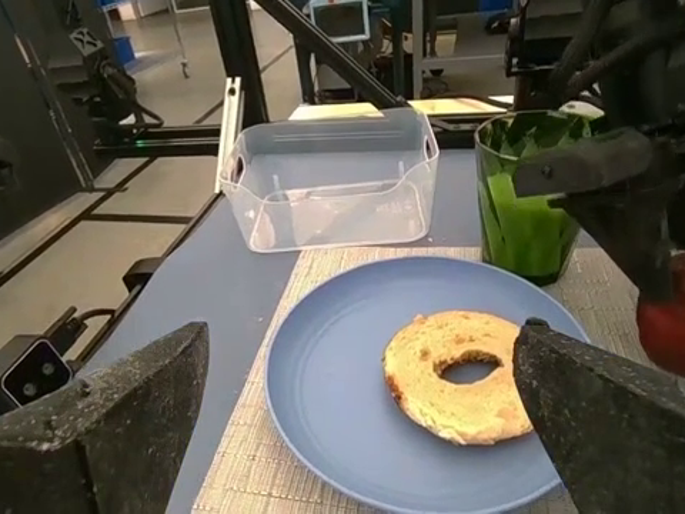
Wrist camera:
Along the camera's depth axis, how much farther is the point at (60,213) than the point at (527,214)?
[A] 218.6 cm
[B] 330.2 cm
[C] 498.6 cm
[A]
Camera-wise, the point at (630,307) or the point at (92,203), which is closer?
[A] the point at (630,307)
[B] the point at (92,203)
[A]
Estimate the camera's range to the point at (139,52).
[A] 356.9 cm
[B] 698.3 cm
[A]
